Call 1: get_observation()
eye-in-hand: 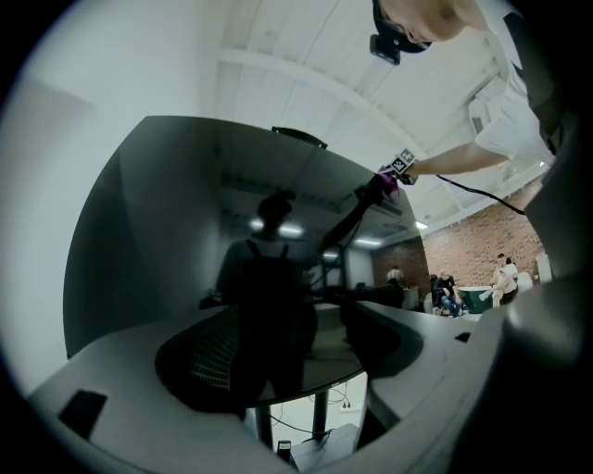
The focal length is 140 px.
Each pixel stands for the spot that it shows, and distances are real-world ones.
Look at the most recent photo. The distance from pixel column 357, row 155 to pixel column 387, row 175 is 1.565 metres.
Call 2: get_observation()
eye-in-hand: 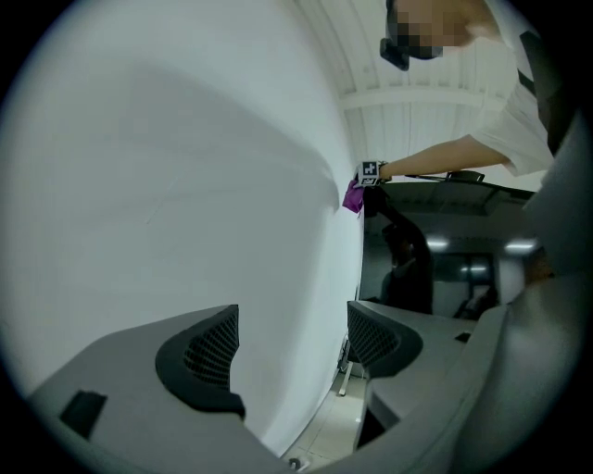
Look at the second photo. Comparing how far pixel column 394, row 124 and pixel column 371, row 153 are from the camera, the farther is pixel column 371, row 153.
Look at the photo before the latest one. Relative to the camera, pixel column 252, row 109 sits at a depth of 1.162 metres.
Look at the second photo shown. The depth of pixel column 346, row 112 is 1.167 metres.
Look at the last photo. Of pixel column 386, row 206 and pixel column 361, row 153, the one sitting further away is pixel column 361, row 153.
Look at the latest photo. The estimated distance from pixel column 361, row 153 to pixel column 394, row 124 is 0.558 metres.
